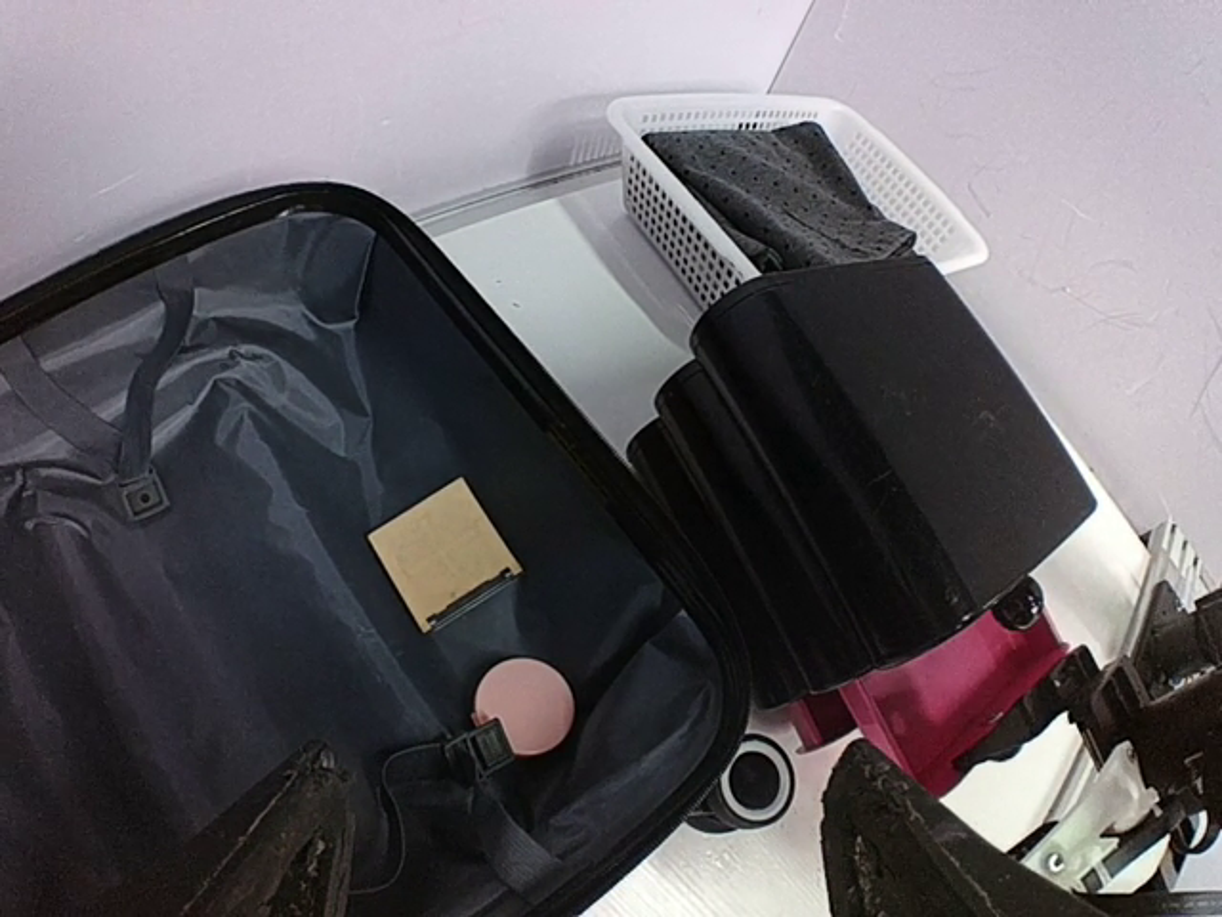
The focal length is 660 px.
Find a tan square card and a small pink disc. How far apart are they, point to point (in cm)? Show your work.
Tan square card: pixel (443, 554), depth ≈ 36.2 cm
Small pink disc: pixel (520, 705), depth ≈ 33.0 cm
Gap across the image ≈ 9.0 cm
Depth gap = 36.2 − 33.0 = 3.2 cm
Straight-line distance = √(gap across the image² + depth gap²) = √(9.0² + 3.2²) = 9.6 cm
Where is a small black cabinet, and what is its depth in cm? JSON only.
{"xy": [860, 480], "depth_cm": 26.5}
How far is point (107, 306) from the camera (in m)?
0.309
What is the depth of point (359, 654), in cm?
32.3
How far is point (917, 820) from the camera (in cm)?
6.7
